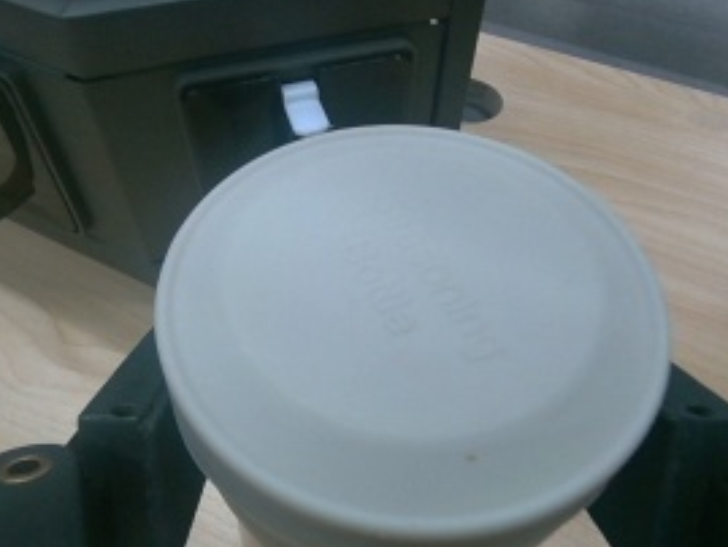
**Does the lid at (410, 323) surpass 3 cm in width? Write 1 for yes and 0 for no.**
1

